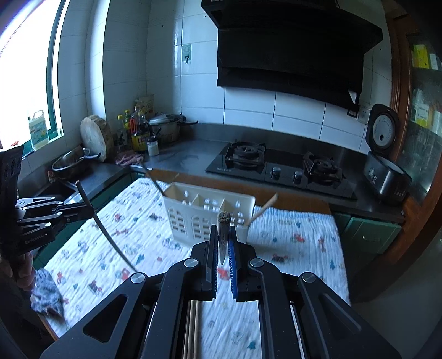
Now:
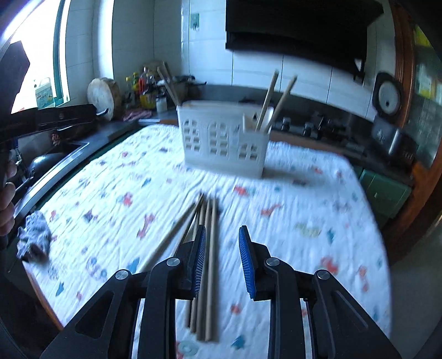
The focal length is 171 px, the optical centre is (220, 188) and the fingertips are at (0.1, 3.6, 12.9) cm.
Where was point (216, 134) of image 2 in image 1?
[199, 225]
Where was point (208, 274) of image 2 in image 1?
[194, 345]
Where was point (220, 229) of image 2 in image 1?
[202, 311]
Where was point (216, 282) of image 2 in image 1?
[199, 351]
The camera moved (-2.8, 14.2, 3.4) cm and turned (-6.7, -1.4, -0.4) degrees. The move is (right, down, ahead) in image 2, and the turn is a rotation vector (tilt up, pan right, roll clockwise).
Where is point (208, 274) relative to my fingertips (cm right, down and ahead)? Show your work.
Same point in image 1: (194, 345)
Lens distortion: too large to triangulate
Estimated depth ≈ 20.1 cm
Right of the camera ≈ -1.5 cm
Down from the camera ≈ 11.2 cm
Offset = (right, down, depth) - fingertips = (-1.5, 11.2, 20.1) - (0.1, 3.6, 12.9) = (-1.6, 7.6, 7.2) cm
Is that point where the fingertips would close? no
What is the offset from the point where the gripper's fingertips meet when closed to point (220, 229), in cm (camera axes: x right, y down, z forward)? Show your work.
Same point in image 1: (202, 311)
Lens distortion: too large to triangulate
Estimated depth ≈ 26.1 cm
Right of the camera ≈ 0.0 cm
Down from the camera ≈ 6.5 cm
Offset = (right, down, depth) - fingertips = (0.0, 6.5, 26.1) - (0.1, 3.6, 12.9) = (-0.1, 2.9, 13.2) cm
Is that point where the fingertips would close? no
